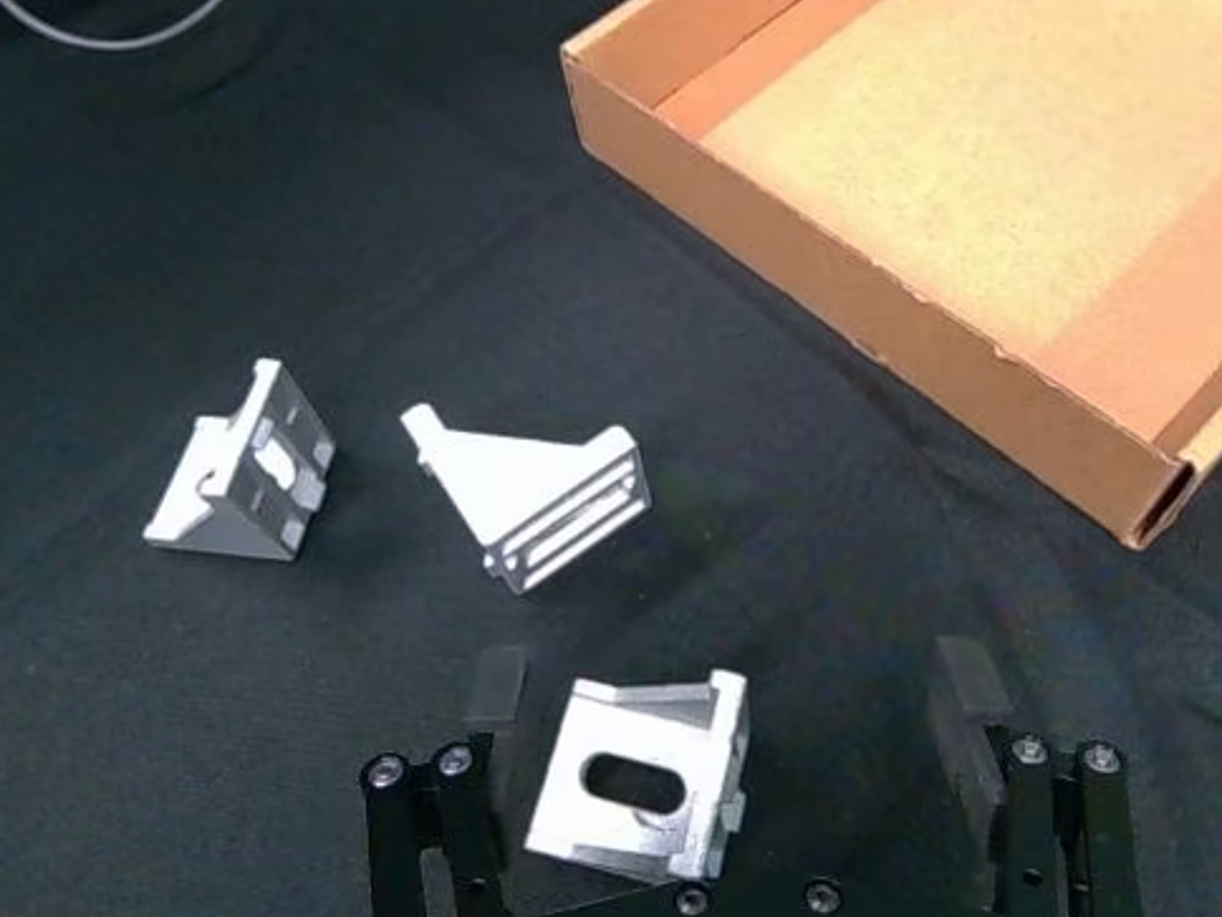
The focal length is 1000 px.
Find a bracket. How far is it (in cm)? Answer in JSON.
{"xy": [246, 488], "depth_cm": 22.0}
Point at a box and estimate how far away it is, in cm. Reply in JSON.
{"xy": [1071, 109], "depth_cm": 31.1}
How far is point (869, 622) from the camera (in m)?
0.226
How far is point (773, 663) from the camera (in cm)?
22.2
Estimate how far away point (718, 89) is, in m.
0.329
